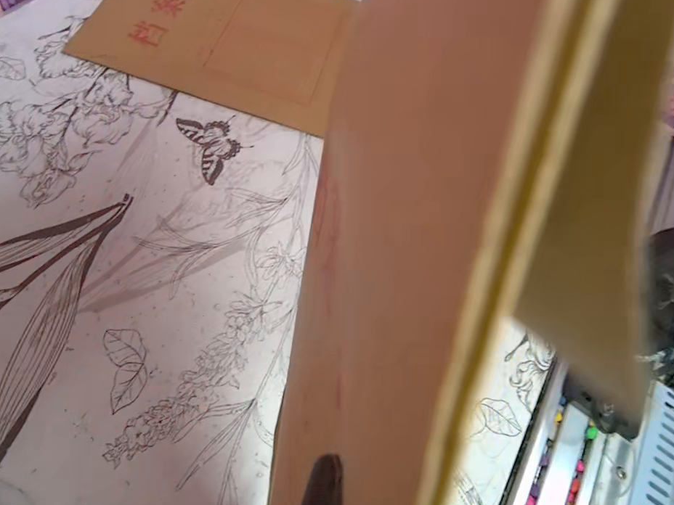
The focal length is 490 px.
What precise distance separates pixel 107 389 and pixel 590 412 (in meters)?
0.427

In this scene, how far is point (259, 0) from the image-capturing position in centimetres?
63.5

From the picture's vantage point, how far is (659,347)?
0.436m

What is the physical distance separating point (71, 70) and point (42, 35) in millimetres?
63

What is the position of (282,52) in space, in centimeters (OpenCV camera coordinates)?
(-6.9, -23.8, 60.2)

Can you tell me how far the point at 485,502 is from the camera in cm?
42.7

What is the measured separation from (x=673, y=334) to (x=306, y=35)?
50.7 cm

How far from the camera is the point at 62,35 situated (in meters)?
0.561

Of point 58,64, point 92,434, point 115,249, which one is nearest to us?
point 92,434

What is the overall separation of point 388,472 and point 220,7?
66.0 centimetres

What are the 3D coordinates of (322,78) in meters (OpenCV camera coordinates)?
(-0.019, -0.204, 0.595)

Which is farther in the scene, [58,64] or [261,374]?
[58,64]

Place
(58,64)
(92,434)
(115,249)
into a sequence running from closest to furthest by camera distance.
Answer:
1. (92,434)
2. (115,249)
3. (58,64)

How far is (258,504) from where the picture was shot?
40.1 centimetres

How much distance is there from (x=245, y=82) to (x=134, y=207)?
0.193m

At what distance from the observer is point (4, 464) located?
384 millimetres

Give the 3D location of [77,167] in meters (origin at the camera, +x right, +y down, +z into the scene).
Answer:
(-0.260, -0.082, 0.493)

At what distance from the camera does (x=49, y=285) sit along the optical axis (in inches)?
17.38

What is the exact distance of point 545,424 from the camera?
1.504ft

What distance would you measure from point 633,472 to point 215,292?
409mm

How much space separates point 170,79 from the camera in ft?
1.819

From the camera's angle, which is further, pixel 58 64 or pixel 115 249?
pixel 58 64
